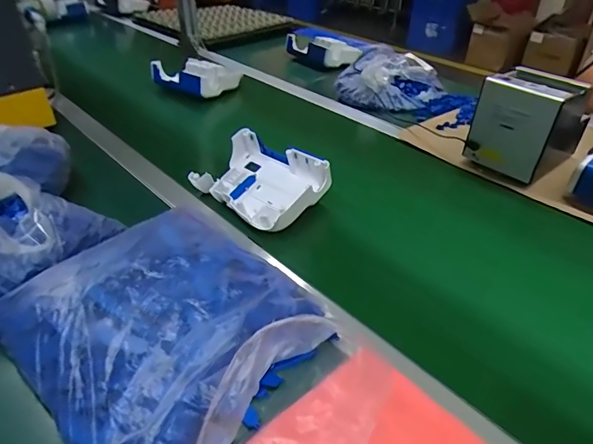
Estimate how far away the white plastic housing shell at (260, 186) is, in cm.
66.5
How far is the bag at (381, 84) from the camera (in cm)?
98.6
